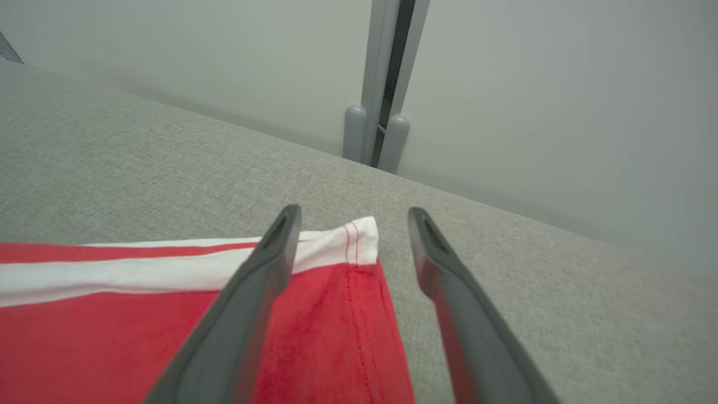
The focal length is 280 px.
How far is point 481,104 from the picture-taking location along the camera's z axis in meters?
0.410

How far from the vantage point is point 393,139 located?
50.5 centimetres

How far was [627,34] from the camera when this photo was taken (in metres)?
0.295

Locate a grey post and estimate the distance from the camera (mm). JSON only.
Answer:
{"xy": [396, 139], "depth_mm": 503}

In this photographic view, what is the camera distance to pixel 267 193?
0.203m

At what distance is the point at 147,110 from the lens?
0.832 feet

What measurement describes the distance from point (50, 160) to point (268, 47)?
1.094 ft

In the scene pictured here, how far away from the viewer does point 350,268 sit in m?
0.173

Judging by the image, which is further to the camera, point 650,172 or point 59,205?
point 650,172

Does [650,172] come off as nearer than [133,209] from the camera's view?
No

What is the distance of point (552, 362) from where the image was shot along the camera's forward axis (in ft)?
0.495

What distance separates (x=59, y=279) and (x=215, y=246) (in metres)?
0.081

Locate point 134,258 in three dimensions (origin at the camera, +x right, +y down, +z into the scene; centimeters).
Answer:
(-12.8, 3.5, 15.4)

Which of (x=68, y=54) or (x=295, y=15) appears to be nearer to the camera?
(x=295, y=15)

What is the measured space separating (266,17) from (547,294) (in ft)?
1.568

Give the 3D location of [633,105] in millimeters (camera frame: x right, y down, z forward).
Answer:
(361, -122, 342)

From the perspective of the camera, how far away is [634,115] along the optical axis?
350 millimetres

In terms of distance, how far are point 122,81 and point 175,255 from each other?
25.84 inches
